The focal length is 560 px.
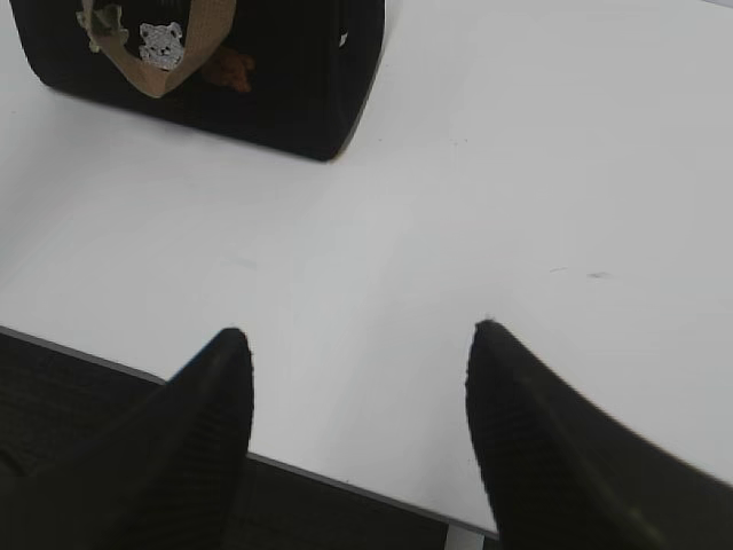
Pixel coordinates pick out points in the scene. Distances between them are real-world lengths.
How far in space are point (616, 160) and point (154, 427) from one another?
45.1cm

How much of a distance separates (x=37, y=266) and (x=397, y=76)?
1.042 feet

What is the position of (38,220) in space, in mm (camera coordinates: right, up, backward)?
(-227, 23, -389)

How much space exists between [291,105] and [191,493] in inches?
13.84

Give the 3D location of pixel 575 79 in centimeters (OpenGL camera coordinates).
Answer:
(18.5, 15.7, -50.7)

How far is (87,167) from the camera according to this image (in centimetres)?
41.6

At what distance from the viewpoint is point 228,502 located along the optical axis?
0.101 meters

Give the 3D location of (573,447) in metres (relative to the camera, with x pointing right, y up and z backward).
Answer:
(0.027, -0.026, -0.076)

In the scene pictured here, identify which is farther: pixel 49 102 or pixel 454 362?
pixel 49 102

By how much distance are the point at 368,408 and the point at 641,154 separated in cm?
31.0

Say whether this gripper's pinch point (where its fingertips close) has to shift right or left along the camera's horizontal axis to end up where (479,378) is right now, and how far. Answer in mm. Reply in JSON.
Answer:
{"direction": "right", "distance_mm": 23}

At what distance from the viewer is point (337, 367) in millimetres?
346

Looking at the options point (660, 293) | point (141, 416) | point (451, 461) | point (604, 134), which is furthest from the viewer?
point (604, 134)

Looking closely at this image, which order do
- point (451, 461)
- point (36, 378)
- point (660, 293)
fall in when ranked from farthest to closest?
point (36, 378), point (660, 293), point (451, 461)

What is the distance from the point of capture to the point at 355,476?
0.313 metres

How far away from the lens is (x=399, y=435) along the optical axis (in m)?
0.326

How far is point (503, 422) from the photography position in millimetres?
98

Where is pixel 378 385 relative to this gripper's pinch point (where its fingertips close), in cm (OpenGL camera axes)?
(0.7, -5.4, -22.0)

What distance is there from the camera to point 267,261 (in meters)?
0.383

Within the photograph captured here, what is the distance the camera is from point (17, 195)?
0.399 meters

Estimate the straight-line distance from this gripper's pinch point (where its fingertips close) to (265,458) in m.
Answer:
0.222

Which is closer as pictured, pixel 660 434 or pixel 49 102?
pixel 660 434

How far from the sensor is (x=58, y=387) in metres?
1.086

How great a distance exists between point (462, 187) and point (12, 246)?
316 mm

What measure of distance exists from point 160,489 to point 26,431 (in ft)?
3.899

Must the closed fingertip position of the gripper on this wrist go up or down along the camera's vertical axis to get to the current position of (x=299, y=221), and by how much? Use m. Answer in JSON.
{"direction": "up", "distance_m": 0.049}

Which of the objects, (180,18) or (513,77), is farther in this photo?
(513,77)
